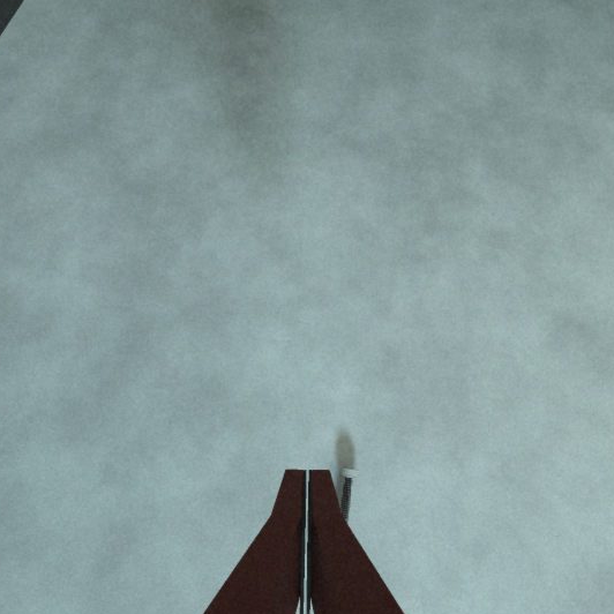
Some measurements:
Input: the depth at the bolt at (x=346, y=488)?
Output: Approximately 23.1 centimeters
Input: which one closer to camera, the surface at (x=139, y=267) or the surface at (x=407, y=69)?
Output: The surface at (x=139, y=267)
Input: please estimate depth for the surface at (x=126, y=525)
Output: Approximately 23.1 centimeters
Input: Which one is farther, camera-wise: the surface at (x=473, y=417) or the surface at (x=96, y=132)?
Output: The surface at (x=96, y=132)
